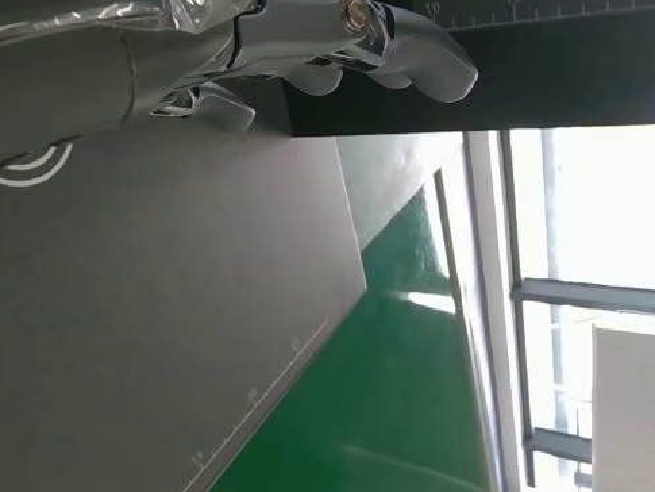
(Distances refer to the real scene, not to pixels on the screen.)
Going straight from pixel (643, 116) to pixel (538, 2) covers 0.069 m.
The camera is separated from pixel (636, 43) by 0.245 m.
In camera coordinates, pixel (585, 50) has a depth of 0.256 m.
Pixel (500, 22) is at a depth of 0.269 m.
Relative to the camera, pixel (643, 116) sits at a depth of 0.257 m.
